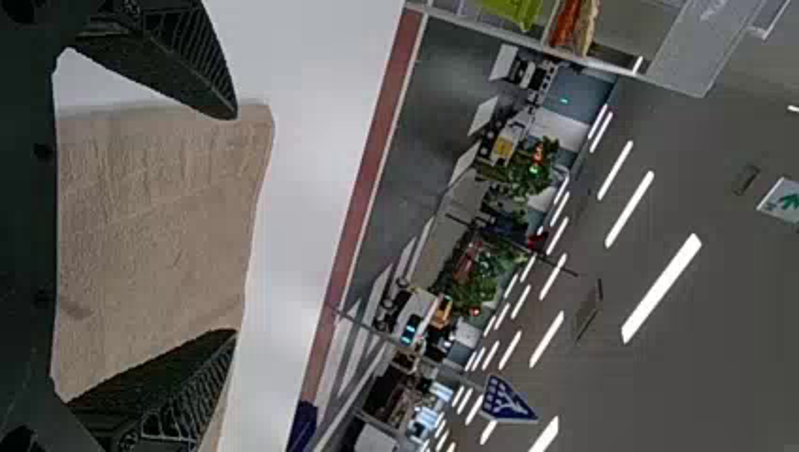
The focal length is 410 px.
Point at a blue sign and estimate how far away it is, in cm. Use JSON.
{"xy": [505, 409], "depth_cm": 337.7}
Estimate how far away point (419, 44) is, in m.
2.954
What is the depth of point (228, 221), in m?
0.377
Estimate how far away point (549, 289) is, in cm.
841.4
